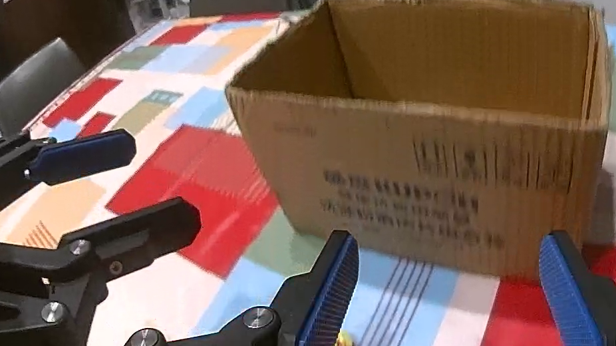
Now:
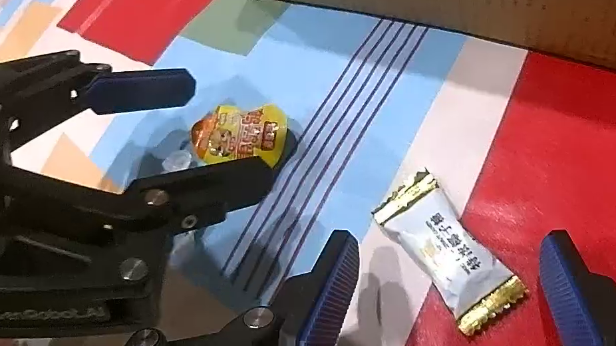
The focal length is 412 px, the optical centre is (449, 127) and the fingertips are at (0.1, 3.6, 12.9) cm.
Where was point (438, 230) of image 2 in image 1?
out of view
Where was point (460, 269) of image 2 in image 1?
out of view
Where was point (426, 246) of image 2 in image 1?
out of view
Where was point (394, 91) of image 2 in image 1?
[417, 313]
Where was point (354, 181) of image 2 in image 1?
out of view
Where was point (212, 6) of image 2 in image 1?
[264, 235]
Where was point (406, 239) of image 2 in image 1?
out of view
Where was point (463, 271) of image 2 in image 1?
out of view
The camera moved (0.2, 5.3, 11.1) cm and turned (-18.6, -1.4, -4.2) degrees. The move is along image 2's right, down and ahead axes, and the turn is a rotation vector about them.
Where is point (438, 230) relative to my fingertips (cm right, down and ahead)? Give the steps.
Match in image 1: out of view, so can't triangulate
Estimated depth ≈ 13.5 cm
Right of the camera = (x − centre x) × depth / focal length = (438 − 449) × 13.5 / 412 = -0.4 cm
Down from the camera = (y − centre y) × depth / focal length = (230 − 127) × 13.5 / 412 = 3.4 cm
From the fingertips = (right, down, depth) − fingertips = (-0.4, 3.4, 13.5) − (0.1, 3.6, 12.9) = (-0.5, -0.2, 0.6) cm
If I closed now, would that point be between the fingertips? maybe
